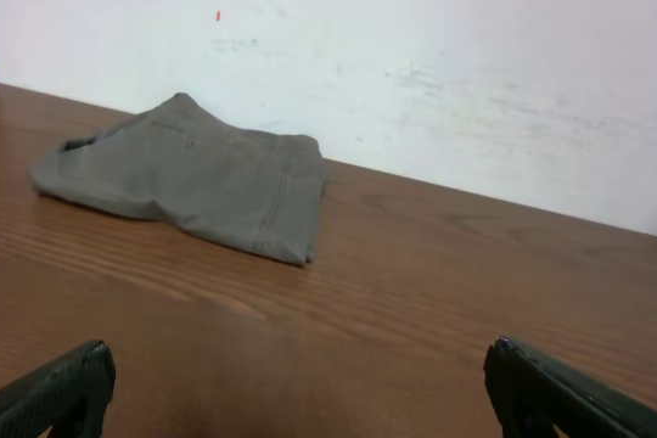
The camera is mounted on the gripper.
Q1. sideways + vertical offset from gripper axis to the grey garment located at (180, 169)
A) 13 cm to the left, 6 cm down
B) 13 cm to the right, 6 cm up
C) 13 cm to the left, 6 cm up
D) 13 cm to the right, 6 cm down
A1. A

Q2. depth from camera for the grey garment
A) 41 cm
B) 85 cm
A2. A

